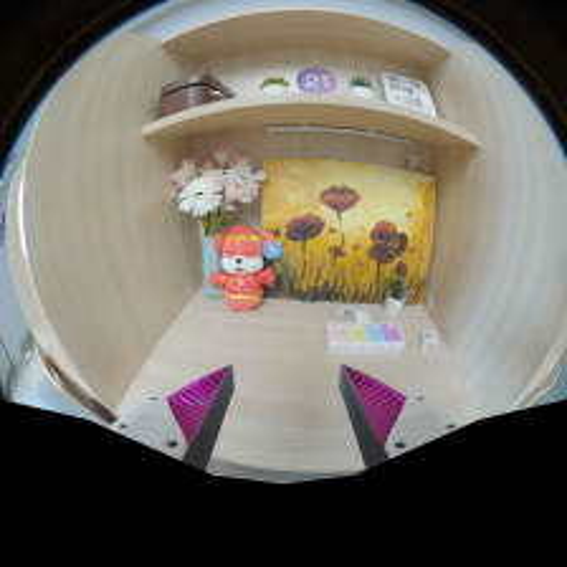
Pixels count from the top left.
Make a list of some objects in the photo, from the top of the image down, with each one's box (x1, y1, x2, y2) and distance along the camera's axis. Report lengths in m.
- pink and white flowers: [167, 147, 266, 235], 0.487 m
- yellow flower painting: [261, 159, 435, 304], 0.567 m
- red plush toy: [208, 225, 276, 311], 0.574 m
- blue vase: [202, 235, 223, 301], 0.598 m
- small potted plant: [385, 263, 408, 316], 0.568 m
- small white box: [354, 311, 372, 324], 0.525 m
- small white box: [423, 329, 438, 349], 0.448 m

